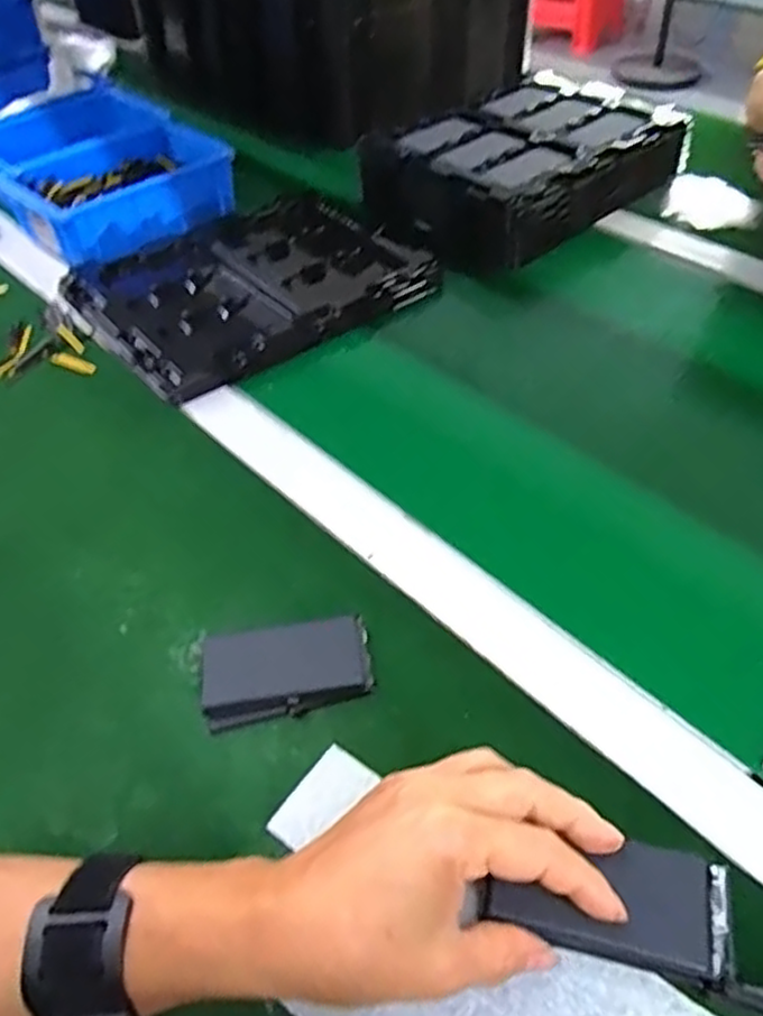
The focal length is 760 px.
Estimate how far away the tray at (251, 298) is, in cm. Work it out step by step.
Edge pixels: (103, 347), (400, 245)
Real span ≈ 28.1 cm
Span in pixels = √((400 − 103)² + (347 − 245)²) = 314 px
Distance from the camera = focal length × real span ÷ span in pixels = 760 × 28.1 ÷ 314 = 68.0 cm
